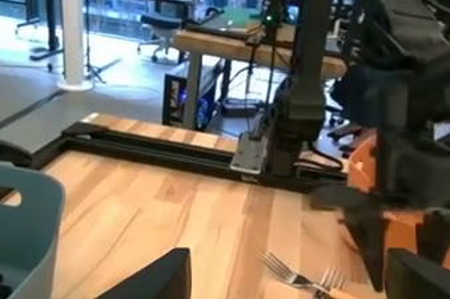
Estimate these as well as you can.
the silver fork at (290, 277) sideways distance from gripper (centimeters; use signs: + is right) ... 4
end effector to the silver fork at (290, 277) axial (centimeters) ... 35
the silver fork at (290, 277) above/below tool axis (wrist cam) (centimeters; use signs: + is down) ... 21
